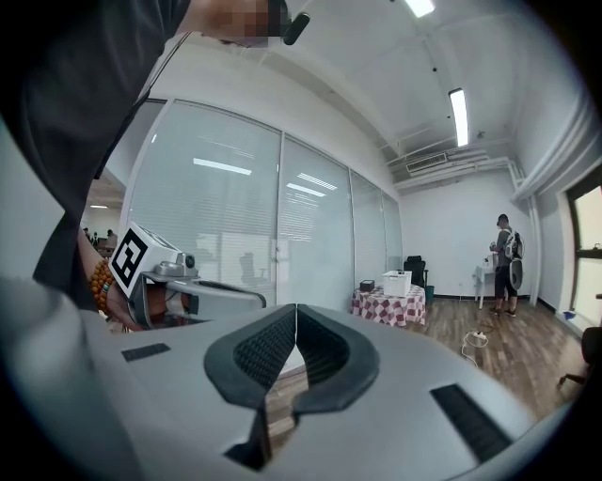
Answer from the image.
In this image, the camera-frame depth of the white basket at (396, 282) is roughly 118.7 cm.
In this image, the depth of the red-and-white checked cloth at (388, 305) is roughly 114.1 cm.
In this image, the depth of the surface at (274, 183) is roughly 119.5 cm.
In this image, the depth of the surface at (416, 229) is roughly 290.2 cm.
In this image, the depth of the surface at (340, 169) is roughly 177.6 cm.
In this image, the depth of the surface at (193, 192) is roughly 82.1 cm.
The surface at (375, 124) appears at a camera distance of 194.4 cm.
